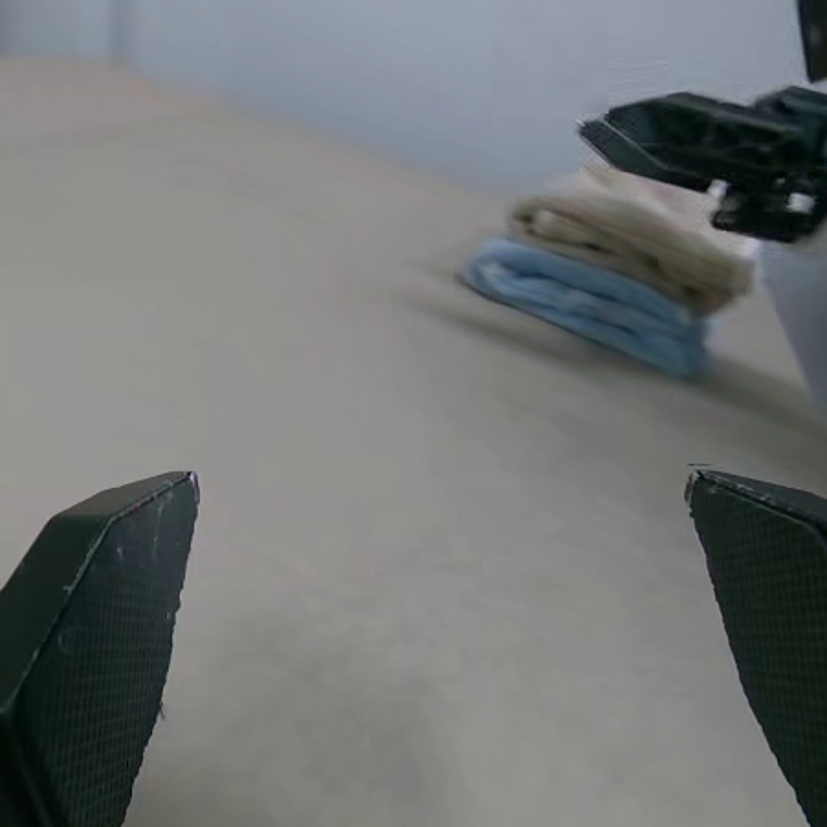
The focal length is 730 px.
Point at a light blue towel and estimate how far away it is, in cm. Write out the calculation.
Location: (604, 307)
Edges: (479, 255), (704, 349)
Span in pixels = √((704 - 479)² + (349 - 255)²) = 244 px
Real span ≈ 14.9 cm
Distance = focal length · real span / span in pixels = 730 · 14.9 / 244 = 44.6 cm
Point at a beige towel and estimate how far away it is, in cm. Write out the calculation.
Location: (637, 226)
Edges: (548, 191), (757, 276)
Span in pixels = √((757 - 548)² + (276 - 191)²) = 226 px
Real span ≈ 13.1 cm
Distance = focal length · real span / span in pixels = 730 · 13.1 / 226 = 42.3 cm
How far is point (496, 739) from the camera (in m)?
0.181
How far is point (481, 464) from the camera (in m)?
0.288
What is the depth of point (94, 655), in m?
0.069
